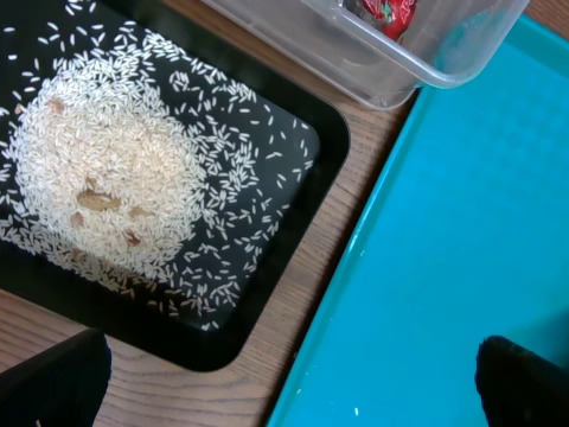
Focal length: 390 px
**Question:** How far does pixel (245, 110) lie from the point of view of this shot? (Unit: inches)
**Answer:** 10.3 inches

**Question:** Please estimate how far pixel (68, 218) lies from pixel (332, 220). (Unit: inches)
**Answer:** 7.0 inches

**Question:** Please tell me the depth of pixel (135, 359) as seen from the camera. (Unit: inches)
**Answer:** 10.9 inches

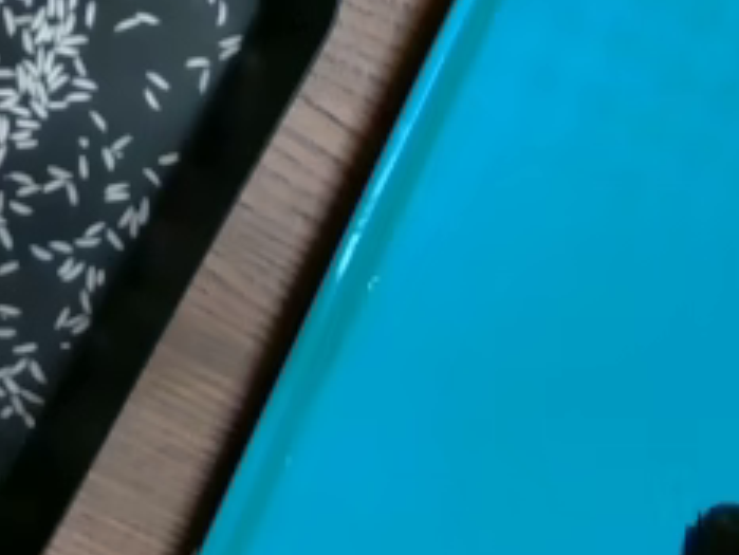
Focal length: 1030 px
**Question:** How far does pixel (226, 505) lie from the point of view of this shot? (Unit: inches)
**Answer:** 11.2 inches

**Question:** Please estimate how far pixel (667, 531) lies from pixel (401, 93). (Unit: inches)
**Answer:** 6.2 inches

**Question:** Please tell me the depth of pixel (667, 531) as seen from the camera. (Unit: inches)
**Answer:** 13.2 inches

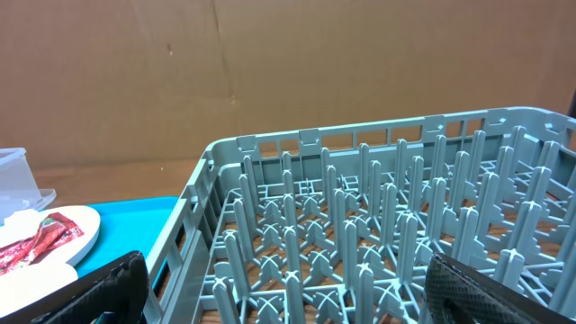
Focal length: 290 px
**Question:** How far does pixel (403, 91) lie from the point of view of this shot? (Unit: inches)
**Answer:** 22.3 inches

**Question:** Please estimate how far pixel (403, 91) lies from pixel (509, 229). (Unit: inches)
**Answer:** 12.4 inches

**Question:** Please tell me the depth of pixel (509, 229) as seen from the camera. (Unit: inches)
**Answer:** 13.2 inches

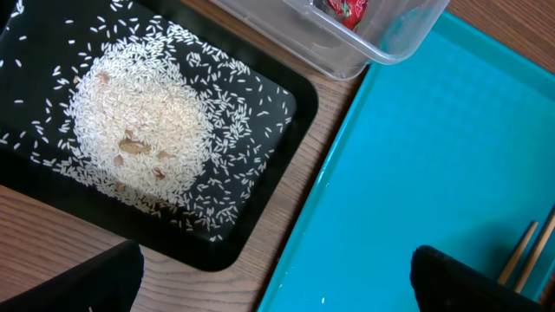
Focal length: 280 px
**Question:** How far does pixel (18, 61) lie from the point of view of this shot? (Unit: inches)
**Answer:** 9.2 inches

**Question:** Please estimate how far pixel (491, 79) lies from pixel (303, 184). (Unit: inches)
**Answer:** 9.0 inches

**Question:** Please tell me the depth of pixel (303, 184) as seen from the camera. (Unit: inches)
**Answer:** 11.2 inches

